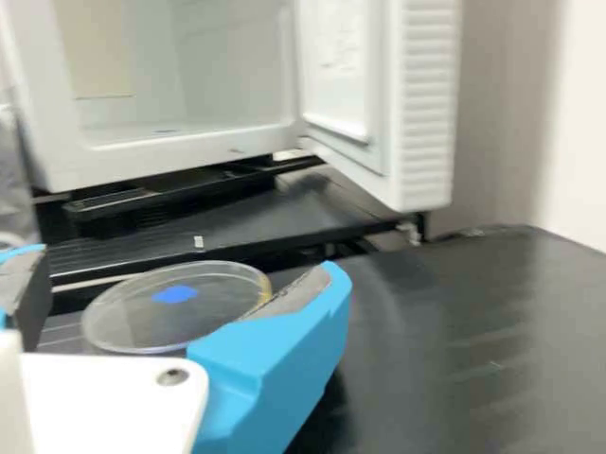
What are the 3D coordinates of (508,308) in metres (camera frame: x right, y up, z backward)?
(0.100, -0.041, -0.207)

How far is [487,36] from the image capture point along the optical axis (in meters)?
0.338

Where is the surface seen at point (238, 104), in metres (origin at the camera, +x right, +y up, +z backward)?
(-0.101, 0.180, -0.609)

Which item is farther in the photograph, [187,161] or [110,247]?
[187,161]

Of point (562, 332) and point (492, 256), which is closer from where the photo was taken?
point (562, 332)

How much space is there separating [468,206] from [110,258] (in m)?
0.319

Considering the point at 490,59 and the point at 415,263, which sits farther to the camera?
the point at 490,59

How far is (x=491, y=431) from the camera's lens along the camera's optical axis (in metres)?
0.138

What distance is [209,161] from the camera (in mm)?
471

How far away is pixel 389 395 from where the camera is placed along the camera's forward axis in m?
0.156

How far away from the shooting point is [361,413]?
0.490ft

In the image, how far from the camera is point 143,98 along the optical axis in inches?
25.98

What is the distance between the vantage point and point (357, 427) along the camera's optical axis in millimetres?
144

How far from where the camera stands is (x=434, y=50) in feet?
0.793

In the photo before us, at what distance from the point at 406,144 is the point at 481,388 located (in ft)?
0.489

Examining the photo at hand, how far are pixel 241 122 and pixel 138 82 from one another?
0.641ft

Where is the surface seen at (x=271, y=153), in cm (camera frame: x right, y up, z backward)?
(-4.7, 9.7, -54.9)

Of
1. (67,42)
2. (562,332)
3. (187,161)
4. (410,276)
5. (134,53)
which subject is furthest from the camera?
(134,53)

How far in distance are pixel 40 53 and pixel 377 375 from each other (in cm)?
36.4

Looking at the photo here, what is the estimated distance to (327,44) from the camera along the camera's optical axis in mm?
395

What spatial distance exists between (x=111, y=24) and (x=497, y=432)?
0.694 m

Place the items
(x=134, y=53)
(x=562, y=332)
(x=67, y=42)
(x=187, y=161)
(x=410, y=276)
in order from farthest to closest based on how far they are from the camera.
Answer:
(x=134, y=53), (x=67, y=42), (x=187, y=161), (x=410, y=276), (x=562, y=332)

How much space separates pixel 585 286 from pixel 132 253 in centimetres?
31.0
